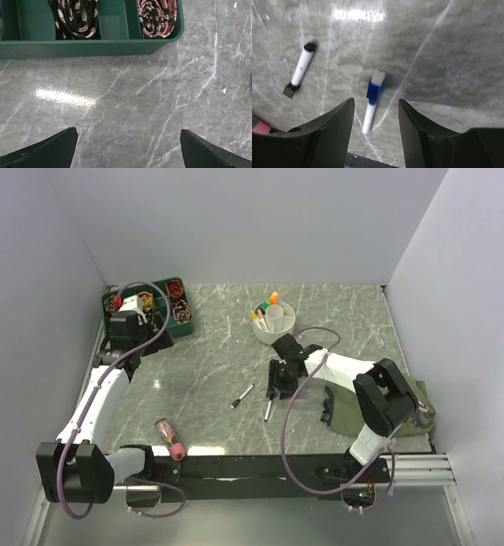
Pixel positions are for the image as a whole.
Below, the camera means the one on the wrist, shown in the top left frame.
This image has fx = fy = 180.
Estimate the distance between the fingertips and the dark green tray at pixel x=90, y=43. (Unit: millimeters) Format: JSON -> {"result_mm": 145}
